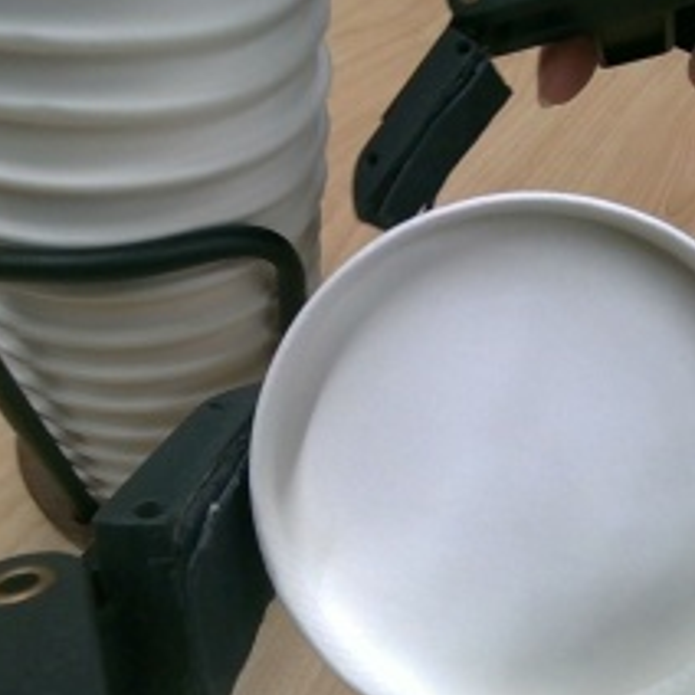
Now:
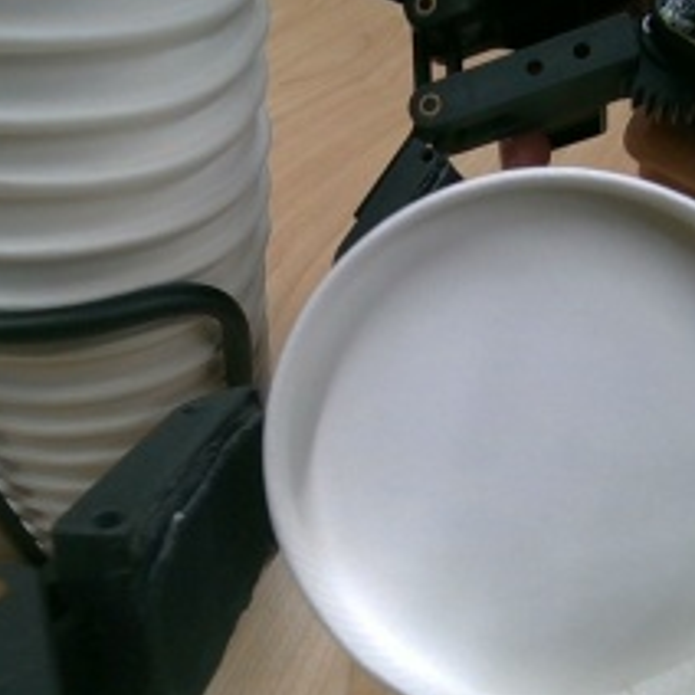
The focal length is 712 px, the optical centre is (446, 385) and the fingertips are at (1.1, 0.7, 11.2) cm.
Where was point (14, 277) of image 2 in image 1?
[69, 211]
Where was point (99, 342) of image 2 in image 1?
[154, 284]
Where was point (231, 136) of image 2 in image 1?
[292, 67]
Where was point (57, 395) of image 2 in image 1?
[111, 338]
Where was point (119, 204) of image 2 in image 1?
[176, 137]
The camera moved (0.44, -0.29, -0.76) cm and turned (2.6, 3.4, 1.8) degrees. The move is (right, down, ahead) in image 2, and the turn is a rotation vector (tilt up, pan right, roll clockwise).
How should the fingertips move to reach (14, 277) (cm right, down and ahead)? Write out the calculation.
Same point in image 1: (69, 211)
Lens distortion: small
Without the rotation = (69, 211) rotated by (-2.6, -3.4, -1.8) degrees = (12, 252)
Parallax in y = 252 - 277 = -25 px
Pixels from centre = 252 - 385 = -133 px
Depth = (focal length × move down - pixels from centre × move ahead) / parallax = (712 × (-0.29) - (-133) × (-0.76)) / (-25) = (-206.48 - 101.08) / (-25) = -307.56 / (-25) = 12.3 cm
Right of the camera = (x - centre x) × depth / focal length = (14 - 446) × 12.3 / 712 = -7.5 cm
Down from the camera = (y - centre y) × depth / focal length = (277 - 385) × 12.3 / 712 = -1.9 cm
From the fingertips = (right, down, depth) - fingertips = (-7.5, -1.9, 12.3) - (1.1, 0.7, 11.2) = (-8.6, -2.6, 1.1) cm
Between the fingers? no
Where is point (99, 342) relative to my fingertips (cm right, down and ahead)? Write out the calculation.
Same point in image 1: (154, 284)
Lens distortion: small
Without the rotation = (154, 284) rotated by (-2.6, -3.4, -1.8) degrees = (102, 325)
Parallax in y = 325 - 342 = -17 px
Pixels from centre = 325 - 385 = -60 px
Depth = (focal length × move down - pixels from centre × move ahead) / parallax = (712 × (-0.29) - (-60) × (-0.76)) / (-17) = (-206.48 - 45.6) / (-17) = -252.08 / (-17) = 14.8 cm
Right of the camera = (x - centre x) × depth / focal length = (99 - 446) × 14.8 / 712 = -7.2 cm
Down from the camera = (y - centre y) × depth / focal length = (342 - 385) × 14.8 / 712 = -0.9 cm
From the fingertips = (right, down, depth) - fingertips = (-7.2, -0.9, 14.8) - (1.1, 0.7, 11.2) = (-8.3, -1.6, 3.6) cm
Between the fingers? no
